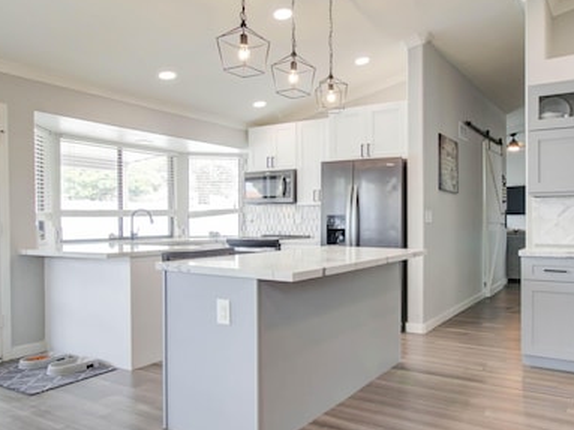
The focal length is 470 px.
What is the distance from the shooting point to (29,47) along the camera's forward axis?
3.96 meters

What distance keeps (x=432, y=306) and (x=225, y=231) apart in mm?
3125

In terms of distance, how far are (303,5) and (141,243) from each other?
2666 millimetres

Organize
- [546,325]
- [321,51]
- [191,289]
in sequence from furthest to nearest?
1. [321,51]
2. [546,325]
3. [191,289]

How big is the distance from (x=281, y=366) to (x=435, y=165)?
10.7 feet

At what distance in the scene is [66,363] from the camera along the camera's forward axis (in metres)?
3.70

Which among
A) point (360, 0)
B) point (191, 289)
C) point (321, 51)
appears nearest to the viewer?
point (191, 289)

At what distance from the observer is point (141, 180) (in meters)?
5.96

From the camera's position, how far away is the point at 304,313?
2.59 metres

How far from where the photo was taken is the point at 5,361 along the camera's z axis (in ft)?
13.3

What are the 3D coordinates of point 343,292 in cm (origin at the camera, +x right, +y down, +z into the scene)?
(37, 50, 295)

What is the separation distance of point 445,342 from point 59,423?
10.3 ft

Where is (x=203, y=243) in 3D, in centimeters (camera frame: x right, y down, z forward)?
(-86, 31, 505)

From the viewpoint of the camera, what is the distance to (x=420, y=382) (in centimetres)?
317

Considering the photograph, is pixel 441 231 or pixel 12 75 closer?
pixel 12 75

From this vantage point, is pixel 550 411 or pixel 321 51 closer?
pixel 550 411

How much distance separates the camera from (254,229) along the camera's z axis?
6582mm

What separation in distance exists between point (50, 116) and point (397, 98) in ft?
12.1

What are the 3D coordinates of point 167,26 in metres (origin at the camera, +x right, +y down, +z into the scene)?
(-0.93, -1.49, 3.98)

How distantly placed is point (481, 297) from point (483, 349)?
108 inches

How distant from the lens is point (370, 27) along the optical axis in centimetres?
449

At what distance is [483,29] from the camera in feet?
15.3

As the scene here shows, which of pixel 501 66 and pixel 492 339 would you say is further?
pixel 501 66
